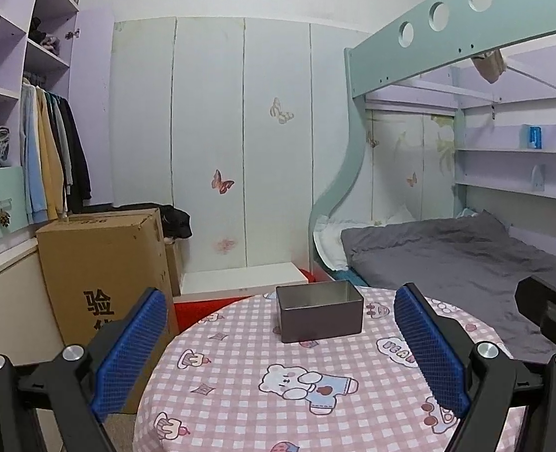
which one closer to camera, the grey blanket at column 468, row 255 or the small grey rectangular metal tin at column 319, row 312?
the small grey rectangular metal tin
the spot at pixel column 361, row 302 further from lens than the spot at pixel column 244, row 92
no
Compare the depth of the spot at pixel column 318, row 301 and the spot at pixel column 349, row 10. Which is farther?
the spot at pixel column 349, row 10
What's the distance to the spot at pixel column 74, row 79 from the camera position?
4 feet
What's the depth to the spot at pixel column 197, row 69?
5 feet
